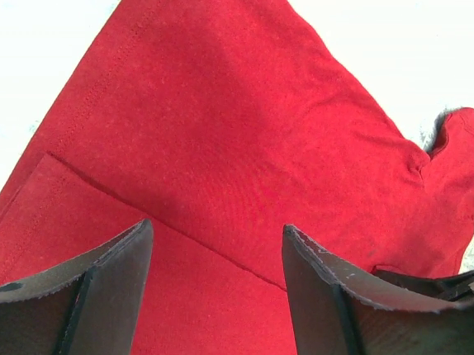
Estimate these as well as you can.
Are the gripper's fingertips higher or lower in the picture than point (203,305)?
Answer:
In the picture, the gripper's fingertips appear higher than point (203,305).
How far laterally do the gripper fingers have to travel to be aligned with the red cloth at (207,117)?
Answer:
Around 1.5 centimeters to the left.
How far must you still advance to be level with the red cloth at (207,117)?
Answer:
15.2 centimeters.
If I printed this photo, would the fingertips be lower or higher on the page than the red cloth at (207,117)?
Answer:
In the photo, the fingertips appear lower than the red cloth at (207,117).
